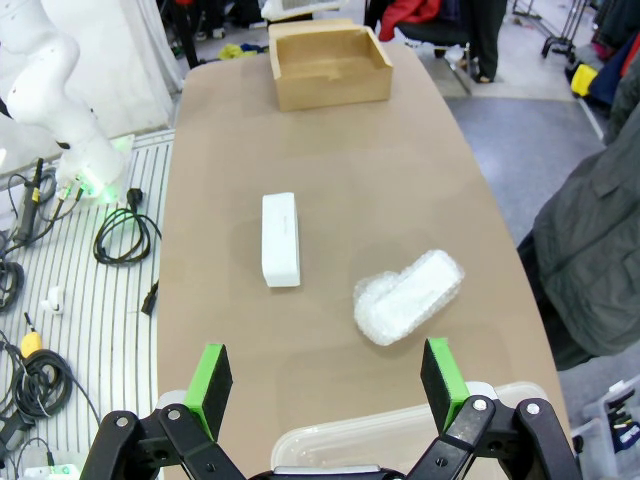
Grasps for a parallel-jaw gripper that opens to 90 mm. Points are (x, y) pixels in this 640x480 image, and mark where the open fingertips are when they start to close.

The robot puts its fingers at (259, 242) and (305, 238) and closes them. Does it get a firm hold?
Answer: Yes

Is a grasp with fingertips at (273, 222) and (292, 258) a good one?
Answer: No

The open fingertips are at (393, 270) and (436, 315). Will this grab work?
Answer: Yes

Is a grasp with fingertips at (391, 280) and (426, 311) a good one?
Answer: No

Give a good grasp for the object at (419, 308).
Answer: [[387, 272], [432, 320]]

